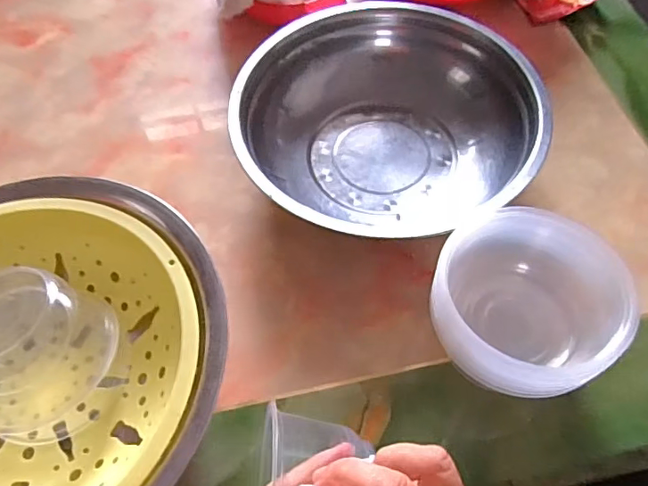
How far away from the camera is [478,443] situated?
14.37 inches

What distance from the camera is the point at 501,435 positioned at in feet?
1.201

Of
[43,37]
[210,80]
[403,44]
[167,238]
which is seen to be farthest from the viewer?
[43,37]

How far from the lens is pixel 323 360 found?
1.300ft

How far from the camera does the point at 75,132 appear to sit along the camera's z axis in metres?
0.527

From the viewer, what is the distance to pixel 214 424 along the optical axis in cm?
37.0

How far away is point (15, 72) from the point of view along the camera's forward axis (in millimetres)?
574

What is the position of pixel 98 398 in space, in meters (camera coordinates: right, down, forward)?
(-0.171, 0.117, 0.384)

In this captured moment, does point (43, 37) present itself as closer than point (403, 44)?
No

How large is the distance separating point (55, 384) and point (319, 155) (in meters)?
0.297

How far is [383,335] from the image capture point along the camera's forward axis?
15.89 inches

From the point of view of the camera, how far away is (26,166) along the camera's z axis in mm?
505

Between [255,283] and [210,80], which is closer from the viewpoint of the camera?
[255,283]

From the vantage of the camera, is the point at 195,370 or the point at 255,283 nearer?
the point at 195,370

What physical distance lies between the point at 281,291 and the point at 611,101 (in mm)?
381

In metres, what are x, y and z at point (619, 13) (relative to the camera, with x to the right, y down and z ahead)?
(0.323, -0.250, 0.571)

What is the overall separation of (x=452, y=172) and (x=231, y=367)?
0.850 feet

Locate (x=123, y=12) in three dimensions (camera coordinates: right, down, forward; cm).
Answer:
(-24.3, -27.8, 62.2)

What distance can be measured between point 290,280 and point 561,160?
277mm

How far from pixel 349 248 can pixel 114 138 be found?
270mm

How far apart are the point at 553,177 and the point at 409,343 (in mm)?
214

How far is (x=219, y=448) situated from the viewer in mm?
364

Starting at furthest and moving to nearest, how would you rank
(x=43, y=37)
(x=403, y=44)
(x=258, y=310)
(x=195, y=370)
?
(x=43, y=37), (x=403, y=44), (x=258, y=310), (x=195, y=370)
